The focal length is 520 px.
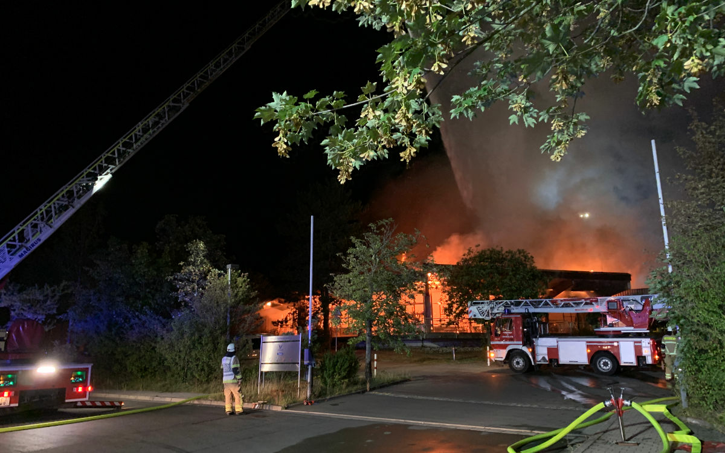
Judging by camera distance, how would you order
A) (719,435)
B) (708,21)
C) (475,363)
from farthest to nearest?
(475,363), (719,435), (708,21)

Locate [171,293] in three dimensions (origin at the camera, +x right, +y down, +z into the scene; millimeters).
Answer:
(-7178, 2529, 19453)

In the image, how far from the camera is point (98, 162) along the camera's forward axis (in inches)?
878

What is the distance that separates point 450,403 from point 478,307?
11.8 metres

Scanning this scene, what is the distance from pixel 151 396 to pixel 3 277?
28.9 ft

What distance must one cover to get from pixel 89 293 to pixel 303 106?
1733 centimetres

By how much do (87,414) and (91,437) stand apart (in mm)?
3535

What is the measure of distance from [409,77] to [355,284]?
40.1ft

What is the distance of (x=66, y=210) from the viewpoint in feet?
71.2

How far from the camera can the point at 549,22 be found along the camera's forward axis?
5.64 meters

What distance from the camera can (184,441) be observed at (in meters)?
9.05

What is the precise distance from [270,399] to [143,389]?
6.04m

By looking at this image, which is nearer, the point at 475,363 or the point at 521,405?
the point at 521,405

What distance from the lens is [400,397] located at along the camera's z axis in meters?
14.6

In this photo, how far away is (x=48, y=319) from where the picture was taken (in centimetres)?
2161

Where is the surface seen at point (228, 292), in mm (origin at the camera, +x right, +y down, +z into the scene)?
(-4434, 2182, 17094)

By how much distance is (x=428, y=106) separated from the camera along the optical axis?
5965 mm

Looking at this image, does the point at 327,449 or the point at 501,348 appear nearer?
the point at 327,449

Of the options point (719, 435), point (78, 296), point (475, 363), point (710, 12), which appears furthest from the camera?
point (475, 363)

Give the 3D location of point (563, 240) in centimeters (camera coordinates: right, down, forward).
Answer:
(2246, 158, 5778)

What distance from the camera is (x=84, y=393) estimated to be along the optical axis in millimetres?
11562

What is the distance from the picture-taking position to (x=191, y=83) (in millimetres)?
25828

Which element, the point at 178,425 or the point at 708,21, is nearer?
the point at 708,21
